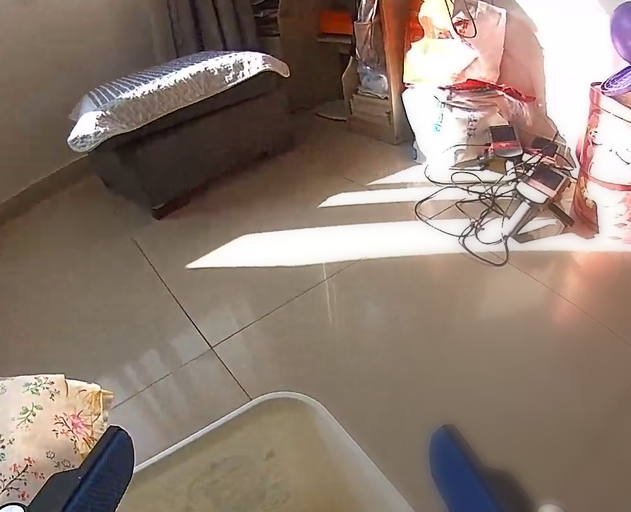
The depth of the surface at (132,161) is 40 inches.
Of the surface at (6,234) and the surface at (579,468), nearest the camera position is the surface at (579,468).
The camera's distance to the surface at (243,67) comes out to 42 inches.
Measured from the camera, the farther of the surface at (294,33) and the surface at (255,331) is the surface at (294,33).
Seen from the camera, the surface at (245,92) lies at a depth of 44 inches.
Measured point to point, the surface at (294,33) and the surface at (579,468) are 67 inches apart.
